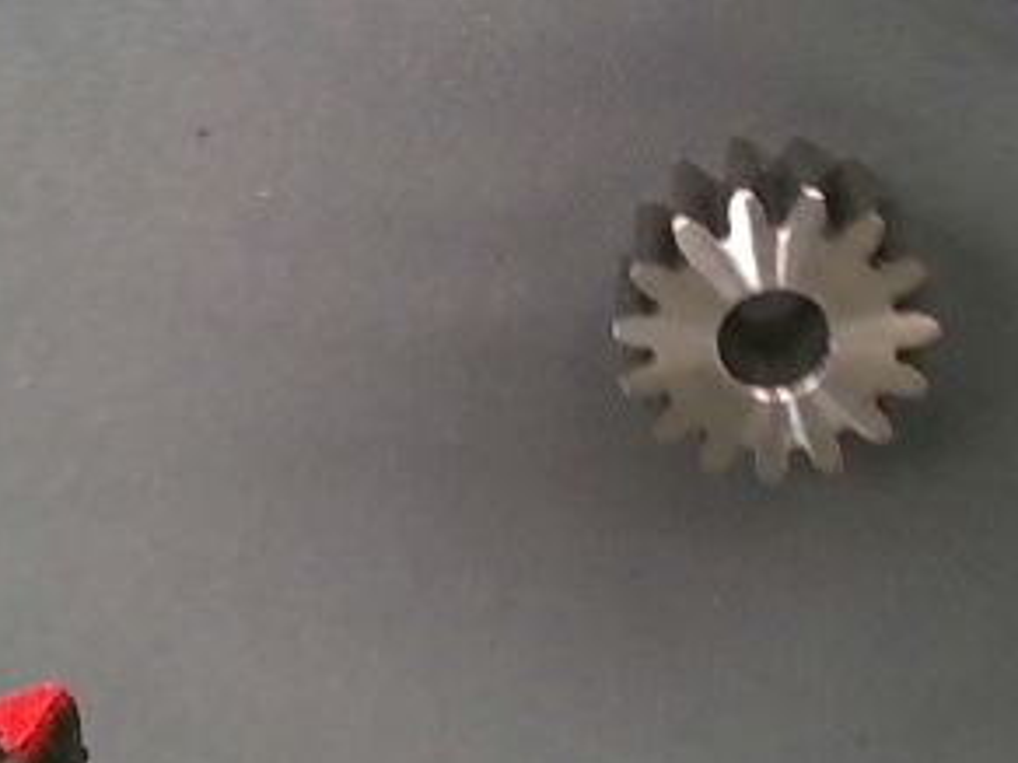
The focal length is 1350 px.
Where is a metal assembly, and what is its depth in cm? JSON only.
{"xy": [764, 327], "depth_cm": 18.2}
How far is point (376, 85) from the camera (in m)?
0.191
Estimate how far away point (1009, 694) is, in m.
0.226
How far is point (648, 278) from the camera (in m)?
0.175
